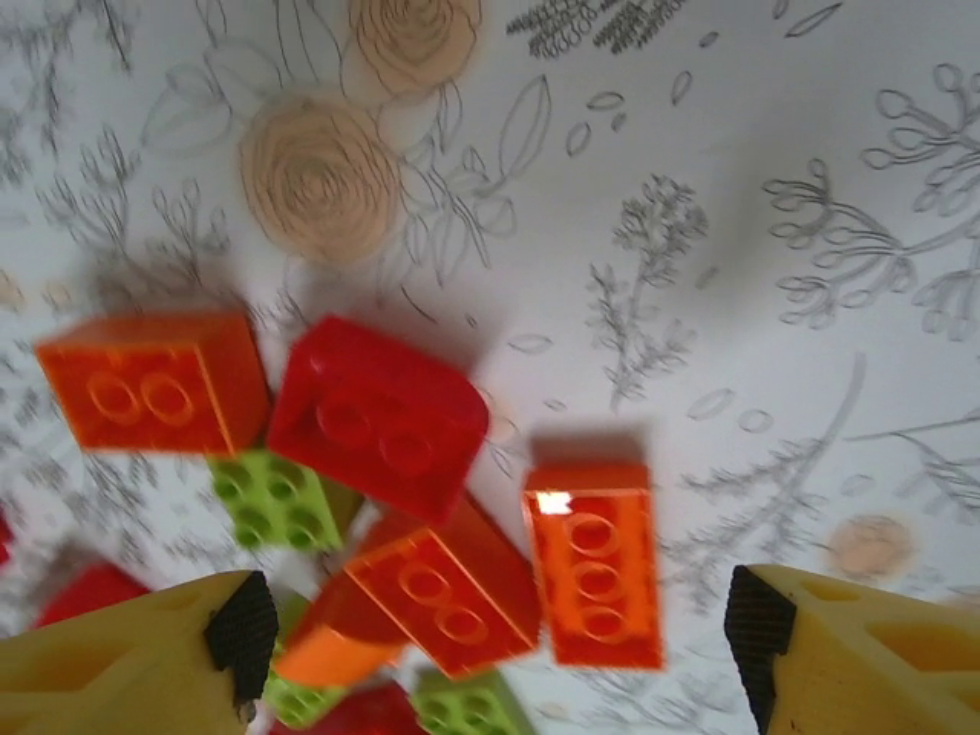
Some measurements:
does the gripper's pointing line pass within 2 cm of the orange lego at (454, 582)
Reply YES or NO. NO.
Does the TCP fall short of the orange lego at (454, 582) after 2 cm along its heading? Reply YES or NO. YES.
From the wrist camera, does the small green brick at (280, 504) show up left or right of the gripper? left
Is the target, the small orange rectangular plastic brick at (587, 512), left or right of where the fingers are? right
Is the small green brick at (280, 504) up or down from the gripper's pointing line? down
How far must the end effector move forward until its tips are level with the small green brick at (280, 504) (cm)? 6
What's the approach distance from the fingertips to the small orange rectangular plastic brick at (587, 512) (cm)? 5
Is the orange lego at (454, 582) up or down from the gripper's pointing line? down
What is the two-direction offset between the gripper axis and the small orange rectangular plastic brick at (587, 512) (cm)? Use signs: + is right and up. [2, -2]
